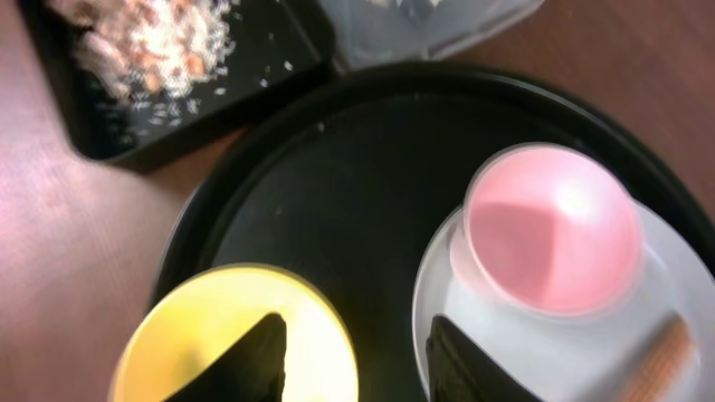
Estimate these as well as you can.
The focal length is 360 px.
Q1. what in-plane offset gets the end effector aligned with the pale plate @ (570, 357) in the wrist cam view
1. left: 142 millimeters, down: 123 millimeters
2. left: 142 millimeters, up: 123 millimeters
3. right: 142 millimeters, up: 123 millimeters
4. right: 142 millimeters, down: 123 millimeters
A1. 4. right: 142 millimeters, down: 123 millimeters

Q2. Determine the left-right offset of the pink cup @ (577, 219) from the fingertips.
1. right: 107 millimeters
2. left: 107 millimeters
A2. 1. right: 107 millimeters

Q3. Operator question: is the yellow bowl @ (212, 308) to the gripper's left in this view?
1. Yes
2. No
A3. 1. Yes

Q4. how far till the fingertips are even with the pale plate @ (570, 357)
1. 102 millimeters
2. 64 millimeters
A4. 1. 102 millimeters

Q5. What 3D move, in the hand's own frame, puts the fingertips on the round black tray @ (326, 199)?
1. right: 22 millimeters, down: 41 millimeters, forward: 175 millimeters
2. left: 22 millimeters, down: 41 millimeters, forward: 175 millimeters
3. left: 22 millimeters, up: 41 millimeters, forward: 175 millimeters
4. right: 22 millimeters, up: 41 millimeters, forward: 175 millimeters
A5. 2. left: 22 millimeters, down: 41 millimeters, forward: 175 millimeters

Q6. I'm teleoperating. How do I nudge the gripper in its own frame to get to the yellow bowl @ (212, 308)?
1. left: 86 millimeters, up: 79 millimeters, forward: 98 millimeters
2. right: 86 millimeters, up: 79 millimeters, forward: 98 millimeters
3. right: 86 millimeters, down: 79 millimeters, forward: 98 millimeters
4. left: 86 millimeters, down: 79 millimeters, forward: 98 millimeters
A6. 4. left: 86 millimeters, down: 79 millimeters, forward: 98 millimeters

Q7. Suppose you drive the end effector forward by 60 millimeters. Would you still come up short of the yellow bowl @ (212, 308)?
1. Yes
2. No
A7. 1. Yes

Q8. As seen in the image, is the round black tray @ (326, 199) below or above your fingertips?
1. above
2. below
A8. 1. above

